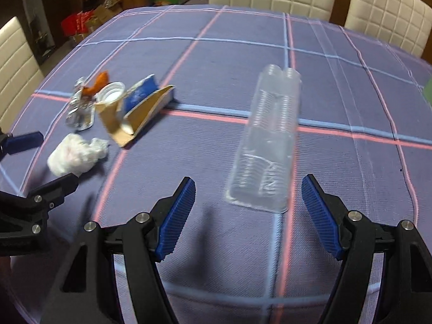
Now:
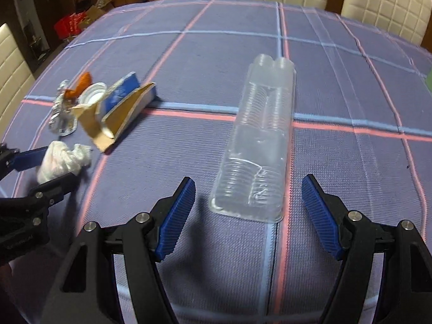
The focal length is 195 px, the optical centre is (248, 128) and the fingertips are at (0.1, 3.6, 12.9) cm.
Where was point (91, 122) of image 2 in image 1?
[111, 118]
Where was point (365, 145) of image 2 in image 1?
[362, 149]
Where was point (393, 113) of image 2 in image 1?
[389, 120]
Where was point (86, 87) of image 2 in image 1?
[103, 85]
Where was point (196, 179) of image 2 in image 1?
[211, 174]
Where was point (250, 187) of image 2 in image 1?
[261, 180]
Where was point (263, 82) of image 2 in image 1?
[272, 90]
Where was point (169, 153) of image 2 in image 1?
[187, 149]
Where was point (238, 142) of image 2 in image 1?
[251, 141]
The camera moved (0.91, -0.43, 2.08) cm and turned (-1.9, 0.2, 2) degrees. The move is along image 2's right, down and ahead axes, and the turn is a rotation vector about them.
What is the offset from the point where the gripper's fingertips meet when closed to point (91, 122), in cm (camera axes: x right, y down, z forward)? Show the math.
Match in image 1: (111, 118)
Lens distortion: too large to triangulate
Estimated depth ≈ 14.4 cm
Right of the camera ≈ -15.4 cm
Down from the camera ≈ -0.5 cm
From the fingertips = (right, down, depth) − fingertips = (-15.4, -0.5, 14.4) − (0.1, 3.6, 12.9) = (-15.5, -4.1, 1.5) cm
Would closing now pinch that exact spot? no
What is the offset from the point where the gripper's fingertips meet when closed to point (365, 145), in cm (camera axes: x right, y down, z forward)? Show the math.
Match in image 1: (362, 149)
Lens distortion: too large to triangulate
Estimated depth ≈ 16.8 cm
Right of the camera ≈ 11.6 cm
Down from the camera ≈ 1.7 cm
From the fingertips = (right, down, depth) − fingertips = (11.6, 1.7, 16.8) − (0.1, 3.6, 12.9) = (11.5, -1.9, 3.9) cm
Would closing now pinch that exact spot? no
